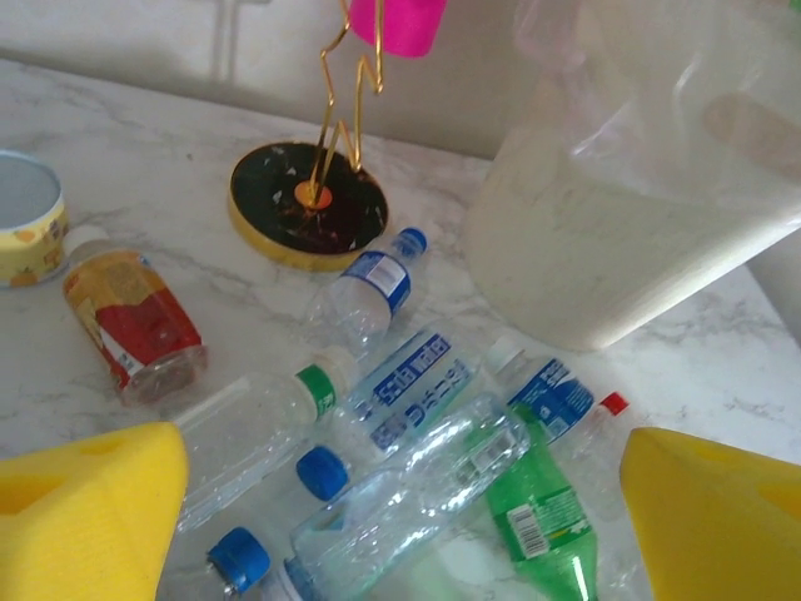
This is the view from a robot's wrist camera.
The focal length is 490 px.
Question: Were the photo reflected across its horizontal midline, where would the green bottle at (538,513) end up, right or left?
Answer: Right

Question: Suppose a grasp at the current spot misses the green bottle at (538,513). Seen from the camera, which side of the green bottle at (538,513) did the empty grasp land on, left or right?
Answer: Left

